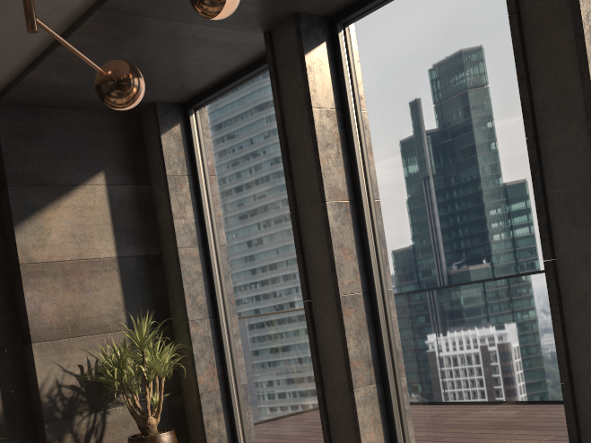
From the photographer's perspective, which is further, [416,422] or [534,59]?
[416,422]

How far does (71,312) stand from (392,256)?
2.70 m

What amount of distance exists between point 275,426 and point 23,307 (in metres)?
2.12

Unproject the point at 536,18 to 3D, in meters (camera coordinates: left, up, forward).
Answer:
(-1.14, 0.95, 3.85)

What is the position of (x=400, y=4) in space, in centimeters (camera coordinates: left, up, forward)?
(-63, 128, 491)

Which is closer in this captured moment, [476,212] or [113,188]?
[476,212]

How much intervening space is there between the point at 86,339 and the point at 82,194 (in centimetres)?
116

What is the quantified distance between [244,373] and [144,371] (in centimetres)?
89

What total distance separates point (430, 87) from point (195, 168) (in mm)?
2614

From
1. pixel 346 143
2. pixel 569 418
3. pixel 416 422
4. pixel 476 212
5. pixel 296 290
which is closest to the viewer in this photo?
pixel 569 418

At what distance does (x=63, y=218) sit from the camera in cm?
636

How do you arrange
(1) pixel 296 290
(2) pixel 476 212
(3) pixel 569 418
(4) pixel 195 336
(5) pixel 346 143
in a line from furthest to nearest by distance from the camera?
1. (4) pixel 195 336
2. (1) pixel 296 290
3. (5) pixel 346 143
4. (2) pixel 476 212
5. (3) pixel 569 418

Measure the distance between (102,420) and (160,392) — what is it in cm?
61

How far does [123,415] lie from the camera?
632 cm

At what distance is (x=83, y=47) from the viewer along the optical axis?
5.31m

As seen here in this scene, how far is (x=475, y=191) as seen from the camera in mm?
4492

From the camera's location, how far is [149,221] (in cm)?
681

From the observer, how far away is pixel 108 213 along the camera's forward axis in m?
6.60

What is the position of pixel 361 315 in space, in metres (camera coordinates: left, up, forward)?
(-0.43, -0.60, 5.07)

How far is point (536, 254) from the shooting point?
4174 millimetres

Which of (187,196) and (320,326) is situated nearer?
(320,326)

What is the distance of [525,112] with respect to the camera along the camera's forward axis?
3.87m

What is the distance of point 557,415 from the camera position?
4.08 meters
